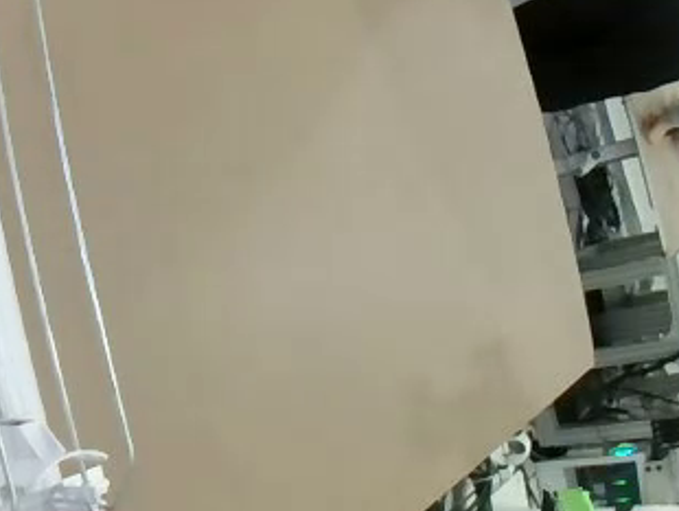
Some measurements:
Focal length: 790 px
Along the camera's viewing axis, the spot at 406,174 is 80.2 cm out.
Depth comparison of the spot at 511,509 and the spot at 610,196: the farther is the spot at 610,196.
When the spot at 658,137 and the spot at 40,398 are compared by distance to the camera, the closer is the spot at 40,398.
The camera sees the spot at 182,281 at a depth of 53.8 cm.
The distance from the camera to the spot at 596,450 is 263.1 cm.
